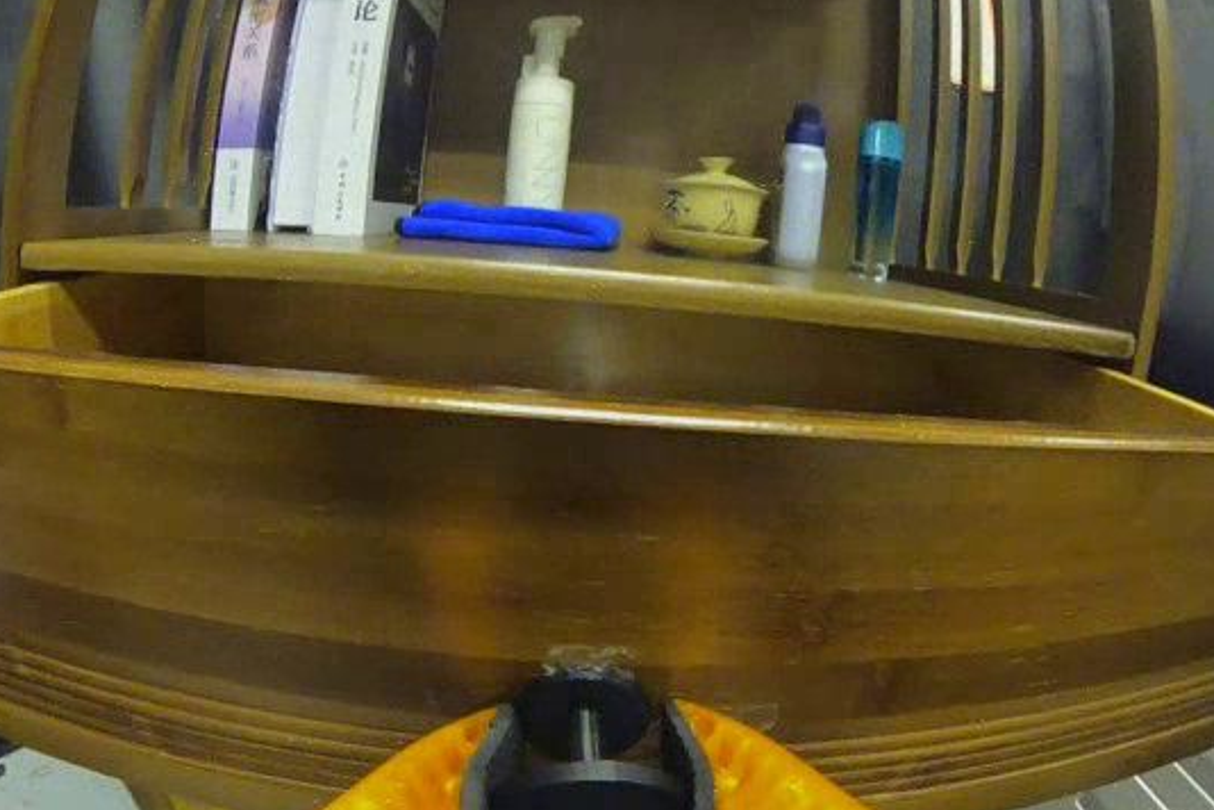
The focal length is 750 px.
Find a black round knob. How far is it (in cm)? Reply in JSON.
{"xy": [585, 795], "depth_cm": 10.8}
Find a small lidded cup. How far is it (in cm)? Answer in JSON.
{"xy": [712, 205], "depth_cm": 50.2}
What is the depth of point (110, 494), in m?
0.131
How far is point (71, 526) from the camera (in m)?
0.133
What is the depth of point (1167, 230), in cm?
27.7
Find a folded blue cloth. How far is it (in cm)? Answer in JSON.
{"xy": [505, 224], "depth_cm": 47.1}
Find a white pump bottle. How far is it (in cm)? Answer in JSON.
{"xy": [542, 119], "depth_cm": 49.2}
